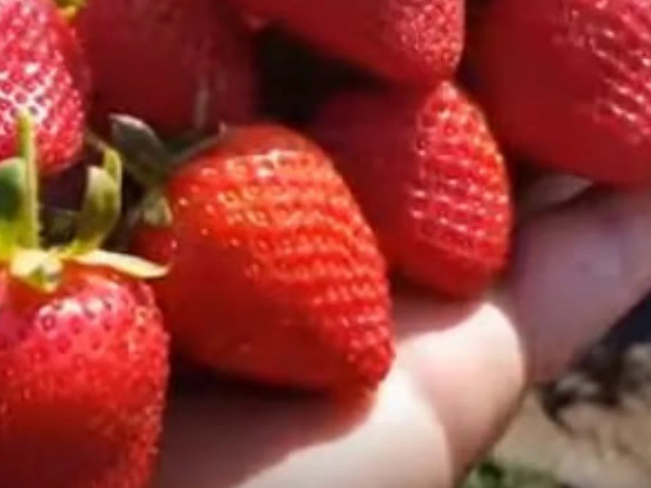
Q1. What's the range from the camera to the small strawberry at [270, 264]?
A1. 55.4cm.

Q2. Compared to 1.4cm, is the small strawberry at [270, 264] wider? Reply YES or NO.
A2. YES.

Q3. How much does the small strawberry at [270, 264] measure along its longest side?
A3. 4.7cm.

